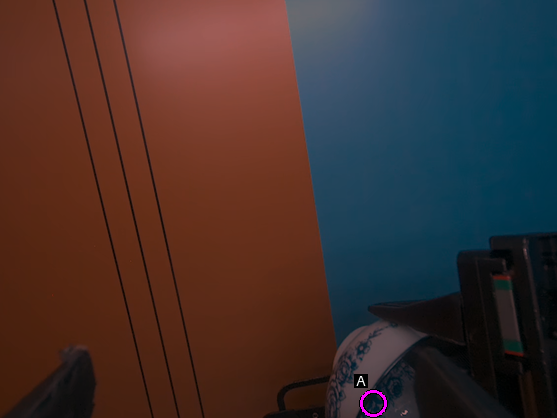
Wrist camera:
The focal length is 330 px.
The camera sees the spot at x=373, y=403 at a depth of 7.3 inches.
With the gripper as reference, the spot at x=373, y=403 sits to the right.
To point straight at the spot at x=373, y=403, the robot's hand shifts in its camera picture down.
